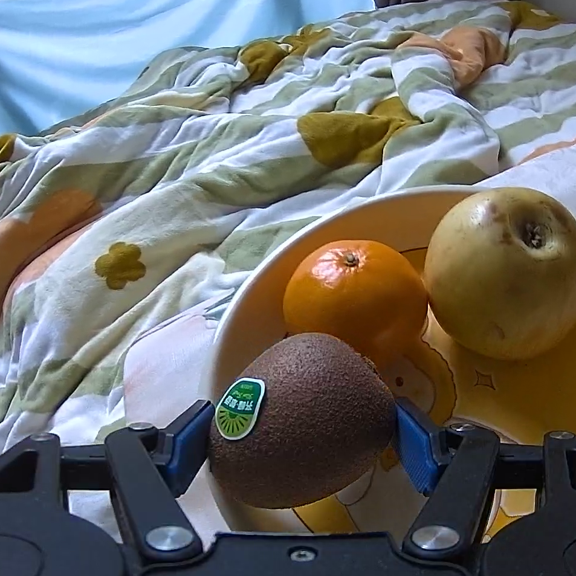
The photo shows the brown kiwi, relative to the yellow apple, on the left.
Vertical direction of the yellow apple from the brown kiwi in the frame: up
